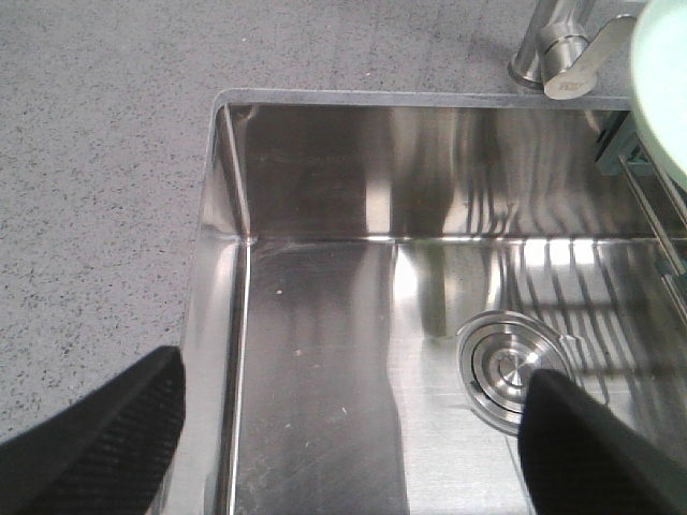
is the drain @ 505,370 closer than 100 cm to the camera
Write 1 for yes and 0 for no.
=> 1
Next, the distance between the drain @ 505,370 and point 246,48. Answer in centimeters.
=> The distance is about 41.8 cm.
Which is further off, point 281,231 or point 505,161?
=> Farther: point 281,231
